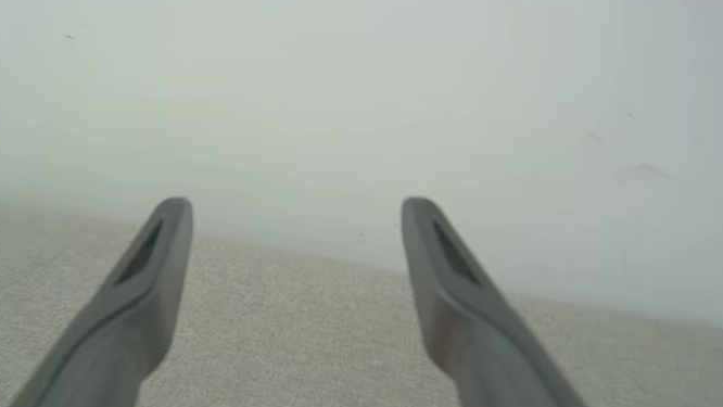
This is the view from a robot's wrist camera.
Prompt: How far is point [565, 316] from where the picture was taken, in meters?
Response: 0.431m

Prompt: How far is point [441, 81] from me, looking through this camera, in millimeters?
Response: 548mm

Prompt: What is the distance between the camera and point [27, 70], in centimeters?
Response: 64.8cm

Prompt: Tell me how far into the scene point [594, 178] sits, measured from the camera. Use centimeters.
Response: 55.6cm

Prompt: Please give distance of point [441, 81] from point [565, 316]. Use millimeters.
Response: 252mm

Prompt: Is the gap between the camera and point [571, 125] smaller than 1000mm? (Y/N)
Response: Y

